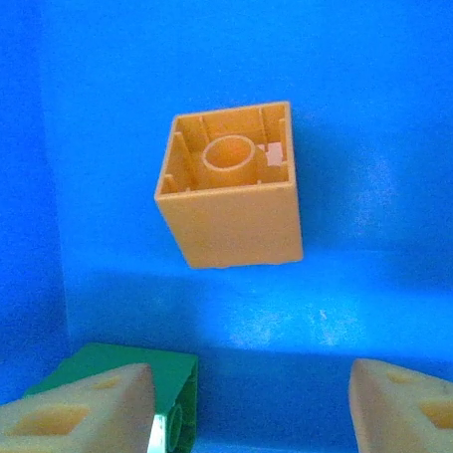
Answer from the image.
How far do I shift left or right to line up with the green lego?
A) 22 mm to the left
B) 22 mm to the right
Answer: A) 22 mm to the left
